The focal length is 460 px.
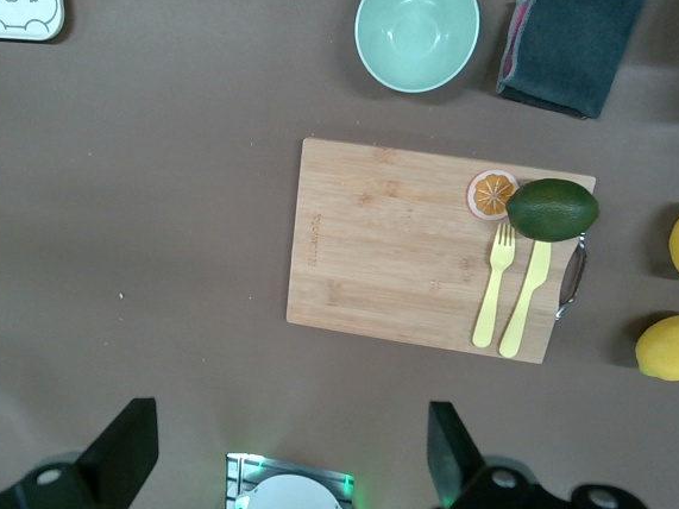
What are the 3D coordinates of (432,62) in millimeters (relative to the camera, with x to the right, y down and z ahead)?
(98, -203, 482)

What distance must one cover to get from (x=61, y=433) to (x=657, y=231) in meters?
0.896

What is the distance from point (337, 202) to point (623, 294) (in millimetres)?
359

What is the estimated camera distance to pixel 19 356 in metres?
0.695

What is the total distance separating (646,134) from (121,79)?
60.5 cm

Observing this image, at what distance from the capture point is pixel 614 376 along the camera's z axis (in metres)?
0.588

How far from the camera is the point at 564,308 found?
56.2 centimetres

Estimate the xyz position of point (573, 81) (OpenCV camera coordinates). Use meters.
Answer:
(0.239, -0.177, 0.468)

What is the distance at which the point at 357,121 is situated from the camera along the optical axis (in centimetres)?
53.0

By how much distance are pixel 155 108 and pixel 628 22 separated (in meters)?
0.525

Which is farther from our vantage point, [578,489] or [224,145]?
[224,145]

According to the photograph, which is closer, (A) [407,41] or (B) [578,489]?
(B) [578,489]

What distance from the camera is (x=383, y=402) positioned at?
25.22 inches

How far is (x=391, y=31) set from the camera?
18.97 inches

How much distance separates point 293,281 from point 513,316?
27.3 centimetres

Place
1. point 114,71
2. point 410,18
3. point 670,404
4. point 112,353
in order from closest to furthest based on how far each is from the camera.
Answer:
1. point 410,18
2. point 114,71
3. point 670,404
4. point 112,353

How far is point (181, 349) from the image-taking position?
655 mm

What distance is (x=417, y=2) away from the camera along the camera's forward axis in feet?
1.529

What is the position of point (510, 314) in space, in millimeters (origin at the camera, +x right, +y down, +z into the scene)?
(207, 72, 563)

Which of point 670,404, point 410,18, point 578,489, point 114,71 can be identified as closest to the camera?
point 578,489

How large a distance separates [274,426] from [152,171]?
1.303ft

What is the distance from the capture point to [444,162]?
1.700ft

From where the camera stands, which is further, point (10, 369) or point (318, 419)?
point (10, 369)
